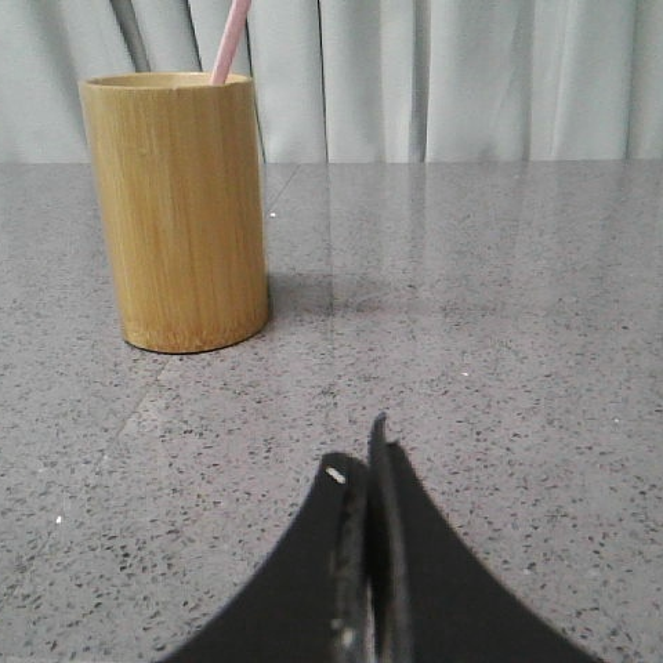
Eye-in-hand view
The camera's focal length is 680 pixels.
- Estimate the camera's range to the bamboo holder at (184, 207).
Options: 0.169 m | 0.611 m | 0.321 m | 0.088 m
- 0.321 m
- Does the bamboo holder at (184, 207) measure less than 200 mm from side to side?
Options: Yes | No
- Yes
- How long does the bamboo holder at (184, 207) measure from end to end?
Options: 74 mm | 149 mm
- 149 mm
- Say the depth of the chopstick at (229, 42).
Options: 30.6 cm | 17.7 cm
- 30.6 cm
